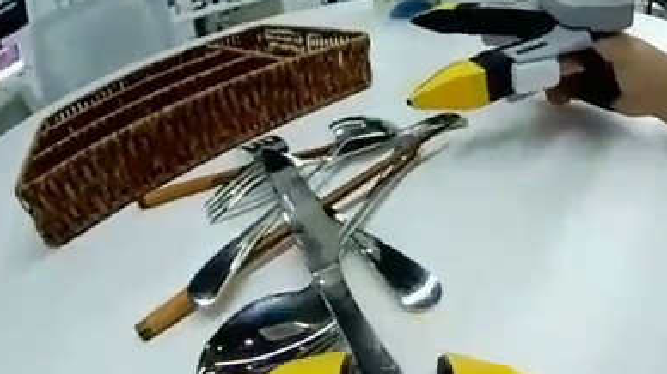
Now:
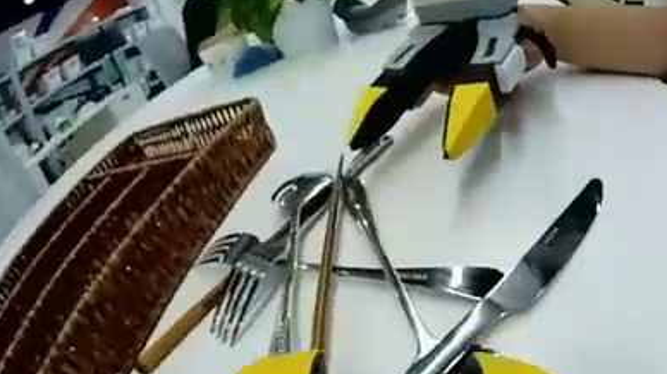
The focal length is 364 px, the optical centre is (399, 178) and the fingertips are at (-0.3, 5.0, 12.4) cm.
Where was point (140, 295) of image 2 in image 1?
[174, 148]
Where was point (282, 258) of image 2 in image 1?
[301, 175]
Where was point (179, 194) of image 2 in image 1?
[251, 86]
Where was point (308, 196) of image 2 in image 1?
[360, 136]
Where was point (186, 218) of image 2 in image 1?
[247, 107]
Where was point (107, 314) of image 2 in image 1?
[140, 148]
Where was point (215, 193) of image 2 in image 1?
[286, 99]
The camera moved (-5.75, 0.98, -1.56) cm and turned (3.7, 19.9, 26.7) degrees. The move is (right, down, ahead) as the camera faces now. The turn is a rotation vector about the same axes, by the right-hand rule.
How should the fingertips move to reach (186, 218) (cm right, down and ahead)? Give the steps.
Match in image 1: (247, 107)
Lens distortion: too large to triangulate
Depth: about 22.1 cm
Right of the camera: about -14.8 cm
Down from the camera: about 2.8 cm
Offset = (right, down, depth) - fingertips = (-14.8, 2.8, 22.1) - (-0.3, 5.0, 12.4) = (-14.5, -2.2, 9.7) cm
If I closed now, would that point be between the fingertips? no
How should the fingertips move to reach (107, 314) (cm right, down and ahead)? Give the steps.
Match in image 1: (140, 148)
Lens distortion: noticeable, but triangulation still works here
Corrected for the turn = (140, 148) rotated by (-3.7, -19.9, -26.7) degrees = (-97, 373)
Disparity in x = -97 - 107 = -204 px
Pixels from centre = -97 - 399 = -496 px
Depth = (focal length * move right - pixels from centre * move ahead) / disparity = (364 * (-5.75) - (-496) * (-1.56)) / (-204) = (-2093 - 773.76) / (-204) = -2866.76 / (-204) = 14.1 cm
Right of the camera: about -16.1 cm
Down from the camera: about 7.5 cm
Offset = (right, down, depth) - fingertips = (-16.1, 7.5, 14.1) - (-0.3, 5.0, 12.4) = (-15.8, 2.5, 1.7) cm
If I closed now, would that point be between the fingertips? no
